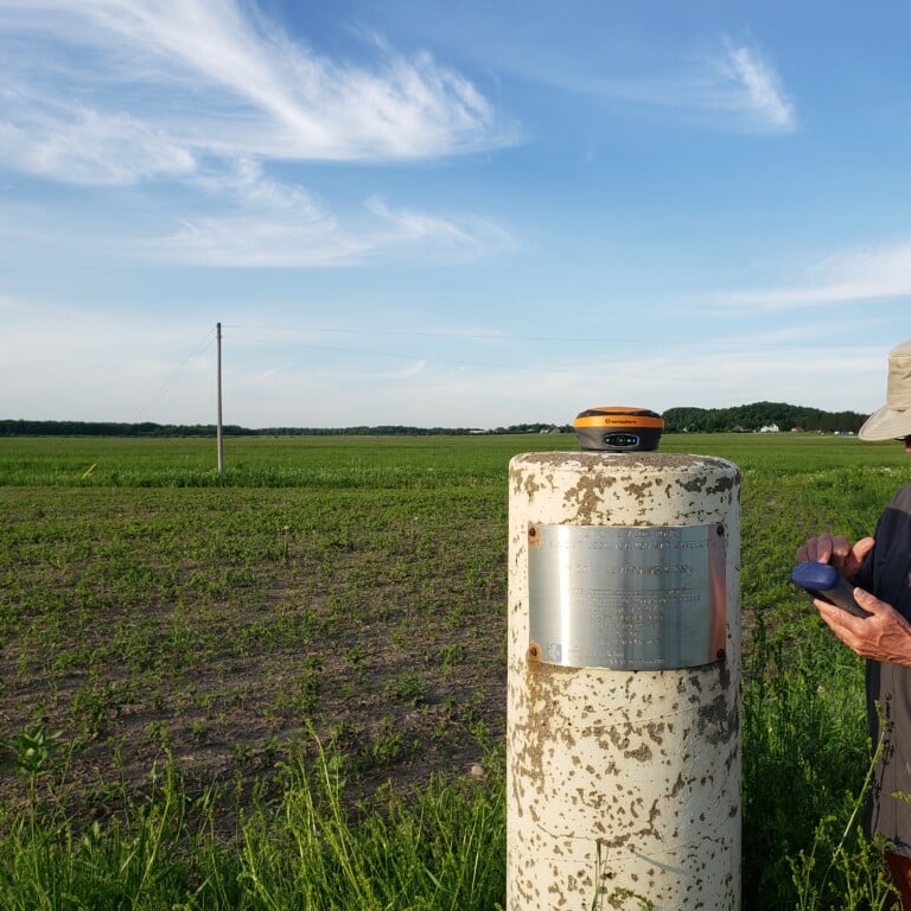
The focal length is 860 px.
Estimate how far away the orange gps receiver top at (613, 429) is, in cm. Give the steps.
Edges: (572, 425), (664, 425)
Actual size ≈ 22.6 cm
Size in the image = 664 - 572 = 92 px
Depth = focal length × actual size / size in the image = 860 × 22.6 / 92 = 211.3 cm
